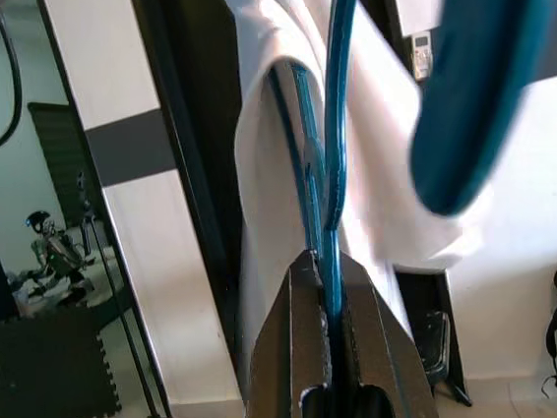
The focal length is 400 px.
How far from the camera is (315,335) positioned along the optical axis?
69 millimetres

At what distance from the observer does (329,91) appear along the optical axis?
7.7 centimetres

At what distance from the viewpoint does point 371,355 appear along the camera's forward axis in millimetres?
65

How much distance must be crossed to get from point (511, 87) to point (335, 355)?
0.199ft

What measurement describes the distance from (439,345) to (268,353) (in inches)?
41.44

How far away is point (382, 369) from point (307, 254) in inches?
1.24

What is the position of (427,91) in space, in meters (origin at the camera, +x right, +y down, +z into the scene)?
(0.034, -0.026, 0.087)

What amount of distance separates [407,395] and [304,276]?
0.029m

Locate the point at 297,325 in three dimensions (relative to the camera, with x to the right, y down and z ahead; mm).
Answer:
(4, 21, 71)

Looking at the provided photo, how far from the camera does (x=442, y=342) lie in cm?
99.1

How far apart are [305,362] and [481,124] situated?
5.7cm

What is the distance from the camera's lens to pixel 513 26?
6.5 centimetres

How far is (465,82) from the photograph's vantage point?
7.6 centimetres

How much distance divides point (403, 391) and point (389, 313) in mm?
16

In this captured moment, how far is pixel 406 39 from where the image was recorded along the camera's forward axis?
1.079m

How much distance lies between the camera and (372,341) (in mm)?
67

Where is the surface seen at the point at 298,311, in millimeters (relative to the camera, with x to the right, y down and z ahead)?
(4, 19, 74)

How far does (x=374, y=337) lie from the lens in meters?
0.068
